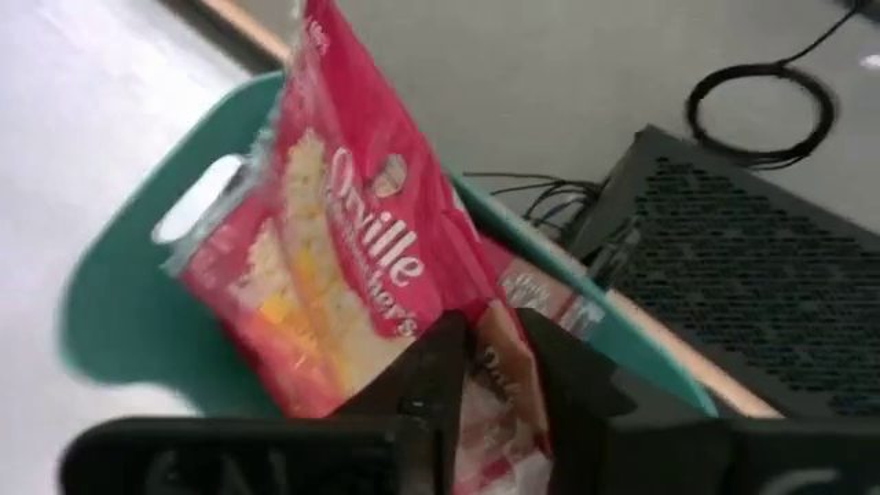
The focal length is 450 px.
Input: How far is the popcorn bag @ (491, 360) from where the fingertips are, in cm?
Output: 1.2
